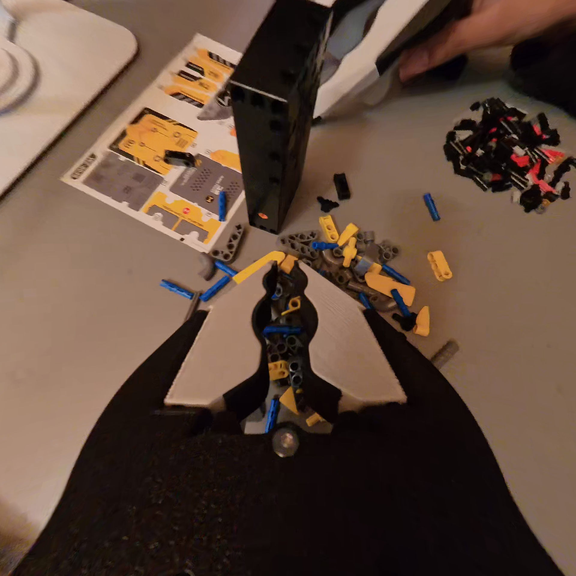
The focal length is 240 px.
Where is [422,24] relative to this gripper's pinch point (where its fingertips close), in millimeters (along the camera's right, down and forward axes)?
(86, -153, 1)

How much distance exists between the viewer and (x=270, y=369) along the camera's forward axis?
15.3 centimetres

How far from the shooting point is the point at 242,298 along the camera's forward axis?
102 mm

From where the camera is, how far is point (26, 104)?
198mm

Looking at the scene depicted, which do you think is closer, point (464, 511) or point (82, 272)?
point (464, 511)

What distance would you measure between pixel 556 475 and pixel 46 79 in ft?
1.588

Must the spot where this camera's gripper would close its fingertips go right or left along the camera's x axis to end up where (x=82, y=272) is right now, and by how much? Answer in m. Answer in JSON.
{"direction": "left", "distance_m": 0.144}

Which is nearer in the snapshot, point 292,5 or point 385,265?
point 292,5

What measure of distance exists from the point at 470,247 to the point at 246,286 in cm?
19.0

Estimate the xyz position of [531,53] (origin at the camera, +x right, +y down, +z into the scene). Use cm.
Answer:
(22.0, -21.2, 21.9)

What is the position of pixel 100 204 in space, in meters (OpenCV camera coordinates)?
(-0.143, -0.064, 0.184)

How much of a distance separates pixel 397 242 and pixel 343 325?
0.134 metres

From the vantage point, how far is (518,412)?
0.540 ft

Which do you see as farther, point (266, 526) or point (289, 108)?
point (289, 108)

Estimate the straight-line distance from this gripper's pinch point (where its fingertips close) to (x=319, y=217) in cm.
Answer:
6.5

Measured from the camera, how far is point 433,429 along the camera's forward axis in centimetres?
5.8

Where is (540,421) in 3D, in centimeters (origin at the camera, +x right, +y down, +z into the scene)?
(17.1, 9.1, 16.4)

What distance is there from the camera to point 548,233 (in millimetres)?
204

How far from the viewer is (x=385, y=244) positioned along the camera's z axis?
18.5 centimetres

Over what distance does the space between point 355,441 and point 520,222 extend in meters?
0.254

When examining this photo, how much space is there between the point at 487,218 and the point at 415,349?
19.5 centimetres

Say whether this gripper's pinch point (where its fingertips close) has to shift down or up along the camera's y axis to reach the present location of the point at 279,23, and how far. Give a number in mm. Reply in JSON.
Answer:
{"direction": "up", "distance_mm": 91}

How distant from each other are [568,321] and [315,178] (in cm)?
22.5

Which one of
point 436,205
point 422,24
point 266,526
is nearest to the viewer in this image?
point 266,526

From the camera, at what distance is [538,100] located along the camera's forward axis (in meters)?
0.245

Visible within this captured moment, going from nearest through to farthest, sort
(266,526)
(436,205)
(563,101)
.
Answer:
1. (266,526)
2. (436,205)
3. (563,101)

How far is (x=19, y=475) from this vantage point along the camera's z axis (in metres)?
0.137
